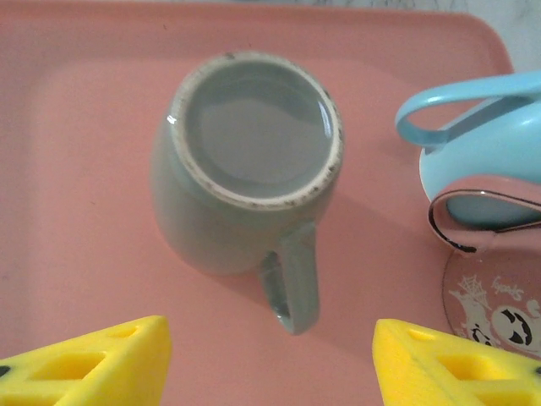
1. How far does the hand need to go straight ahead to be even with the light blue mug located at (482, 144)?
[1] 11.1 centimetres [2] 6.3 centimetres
1
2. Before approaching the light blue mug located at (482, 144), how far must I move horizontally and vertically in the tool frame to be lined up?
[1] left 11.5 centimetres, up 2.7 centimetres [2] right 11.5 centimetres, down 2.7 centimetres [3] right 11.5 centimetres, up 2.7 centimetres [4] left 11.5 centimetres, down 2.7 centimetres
3
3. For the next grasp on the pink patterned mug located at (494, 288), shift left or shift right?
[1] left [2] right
2
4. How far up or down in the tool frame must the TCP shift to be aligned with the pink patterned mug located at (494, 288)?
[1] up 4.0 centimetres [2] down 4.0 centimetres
2
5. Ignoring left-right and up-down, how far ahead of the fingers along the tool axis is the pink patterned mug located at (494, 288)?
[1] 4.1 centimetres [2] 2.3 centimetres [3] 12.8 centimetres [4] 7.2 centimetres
4
